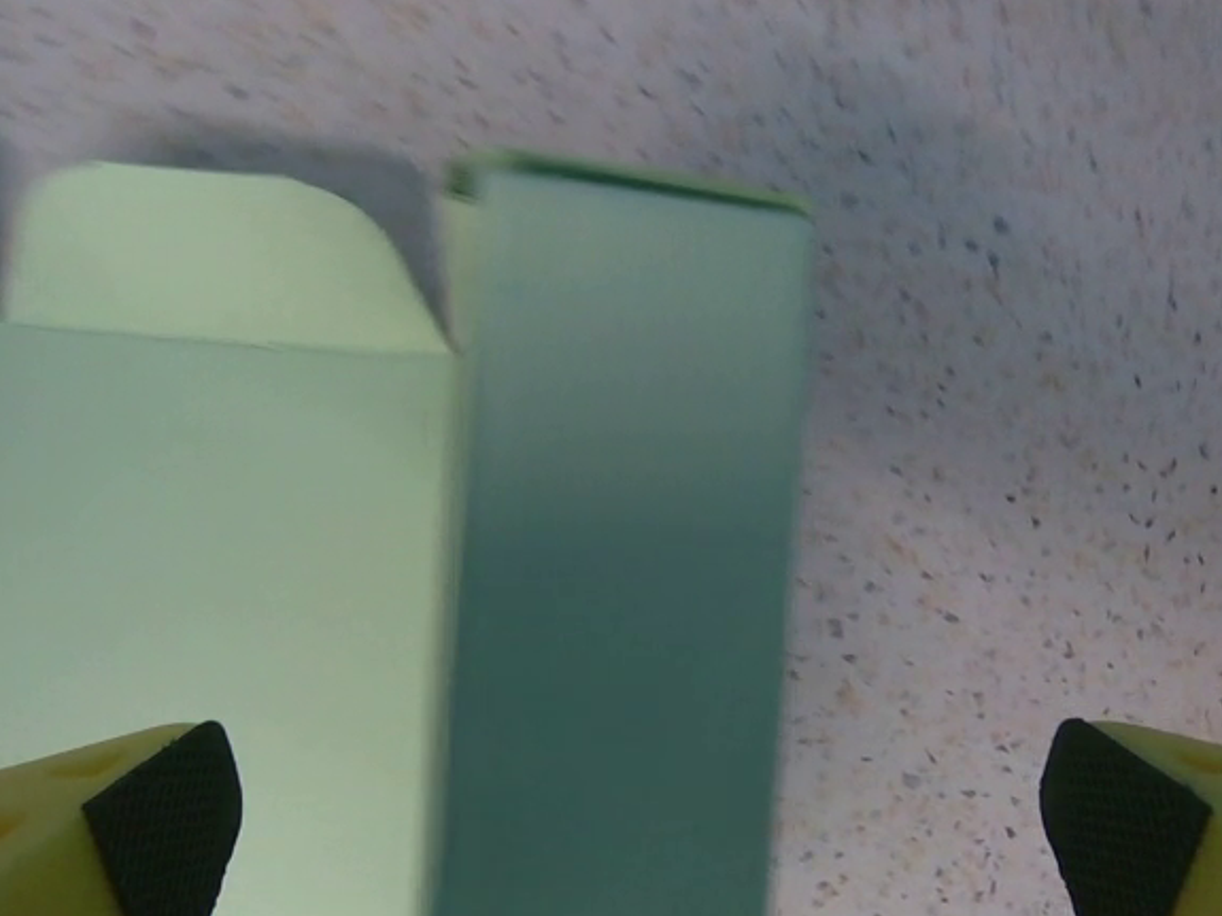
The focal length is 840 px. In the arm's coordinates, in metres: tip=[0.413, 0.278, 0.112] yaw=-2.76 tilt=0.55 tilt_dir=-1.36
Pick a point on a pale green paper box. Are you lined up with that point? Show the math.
Pale green paper box: pixel (224, 553)
Where the gripper would land: (635, 750)
Offset right in the image ≈ -0.082 m
Offset up in the image ≈ 0.021 m
Image right, in the arm's axes = (cos(yaw), sin(yaw)) = (cos(-2.76), sin(-2.76)) = (-0.928, -0.372)
Image up, in the arm's axes = (-sin(yaw), cos(yaw)) = (0.372, -0.928)
Move = offset right × image right + offset up × image up = -0.082 × (-0.928, -0.372) + 0.021 × (0.372, -0.928) = (0.084, 0.011) m
Target = tip + move = (0.413, 0.278) + (0.084, 0.011) = (0.497, 0.289) m
Length of the move = √(0.084² + 0.011²) = 0.085 m
Lined up (within 0.02 m)? 0.085 ≥ 0.02, so no
